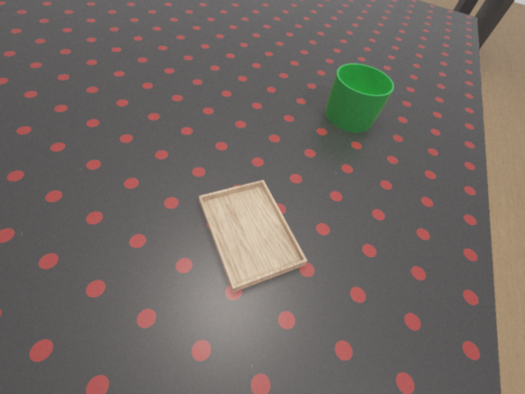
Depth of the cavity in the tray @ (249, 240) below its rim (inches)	0.3
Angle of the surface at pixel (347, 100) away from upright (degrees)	1
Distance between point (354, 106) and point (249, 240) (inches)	9.2
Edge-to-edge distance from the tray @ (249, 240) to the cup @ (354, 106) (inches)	6.4
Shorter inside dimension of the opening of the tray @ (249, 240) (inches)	2.7
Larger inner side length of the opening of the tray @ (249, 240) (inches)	3.9
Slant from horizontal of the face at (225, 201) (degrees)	0
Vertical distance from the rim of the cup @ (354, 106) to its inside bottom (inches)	2.3
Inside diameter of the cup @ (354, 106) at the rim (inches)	2.9
